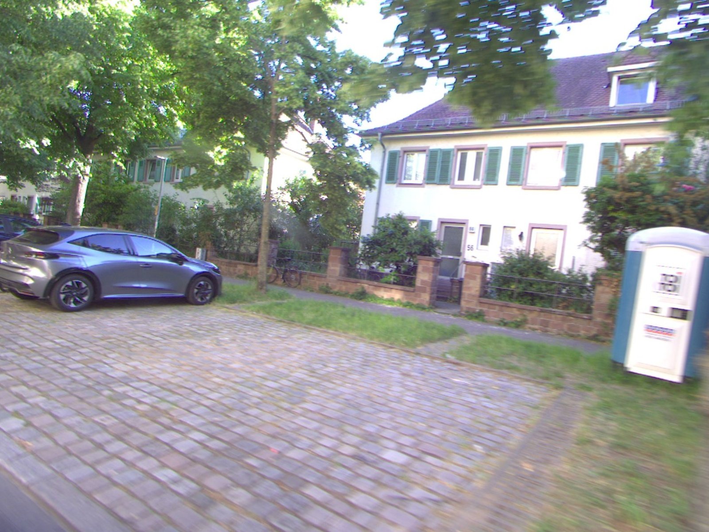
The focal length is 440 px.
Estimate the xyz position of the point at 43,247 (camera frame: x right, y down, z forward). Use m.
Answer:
(-5.06, -0.29, 7.54)

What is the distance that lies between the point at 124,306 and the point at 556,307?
1004 cm

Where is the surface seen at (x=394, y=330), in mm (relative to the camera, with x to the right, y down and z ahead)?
(771, 1183, 8223)

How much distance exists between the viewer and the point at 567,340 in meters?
9.83

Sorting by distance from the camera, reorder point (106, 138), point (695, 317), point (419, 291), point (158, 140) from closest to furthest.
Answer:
1. point (695, 317)
2. point (419, 291)
3. point (106, 138)
4. point (158, 140)

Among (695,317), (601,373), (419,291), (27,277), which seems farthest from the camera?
(419,291)

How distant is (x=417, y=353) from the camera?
7.11 metres

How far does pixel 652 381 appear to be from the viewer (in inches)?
244

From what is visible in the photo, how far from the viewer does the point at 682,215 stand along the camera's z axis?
900 cm

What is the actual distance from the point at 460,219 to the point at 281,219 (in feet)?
36.3

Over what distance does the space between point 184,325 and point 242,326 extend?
960 millimetres

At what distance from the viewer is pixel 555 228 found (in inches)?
571

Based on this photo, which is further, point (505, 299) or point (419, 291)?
point (419, 291)

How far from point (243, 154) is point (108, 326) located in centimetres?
585

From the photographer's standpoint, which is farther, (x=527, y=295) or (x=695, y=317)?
(x=527, y=295)

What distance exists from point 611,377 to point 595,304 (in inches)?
174

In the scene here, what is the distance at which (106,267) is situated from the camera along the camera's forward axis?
8.22m

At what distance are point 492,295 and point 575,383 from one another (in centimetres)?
656

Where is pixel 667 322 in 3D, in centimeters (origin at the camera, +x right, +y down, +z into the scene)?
(461, 79, 612)

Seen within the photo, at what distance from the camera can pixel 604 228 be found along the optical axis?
10.2 meters

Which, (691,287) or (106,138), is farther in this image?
(106,138)

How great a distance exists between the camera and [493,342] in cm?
806

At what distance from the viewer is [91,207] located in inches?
914
